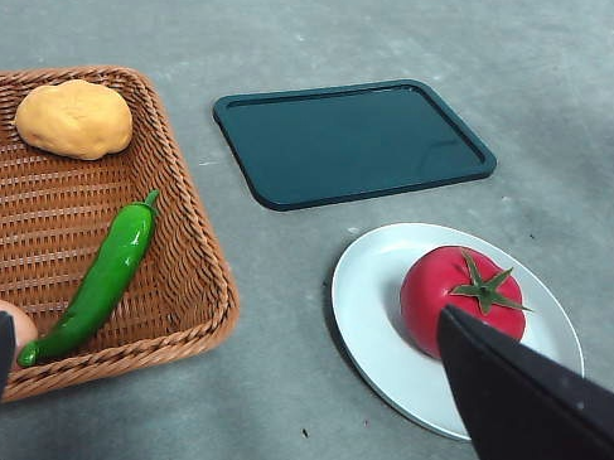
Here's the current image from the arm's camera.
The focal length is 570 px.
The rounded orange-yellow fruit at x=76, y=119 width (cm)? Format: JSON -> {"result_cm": 6.4}
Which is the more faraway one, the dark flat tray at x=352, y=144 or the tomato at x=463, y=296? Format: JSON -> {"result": "dark flat tray"}
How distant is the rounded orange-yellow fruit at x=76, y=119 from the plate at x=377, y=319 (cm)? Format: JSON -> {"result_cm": 28.3}
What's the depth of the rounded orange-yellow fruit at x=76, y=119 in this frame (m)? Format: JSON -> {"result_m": 0.460}
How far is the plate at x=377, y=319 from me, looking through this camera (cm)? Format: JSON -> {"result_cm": 43.6}
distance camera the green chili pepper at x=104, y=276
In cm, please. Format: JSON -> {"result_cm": 38.7}
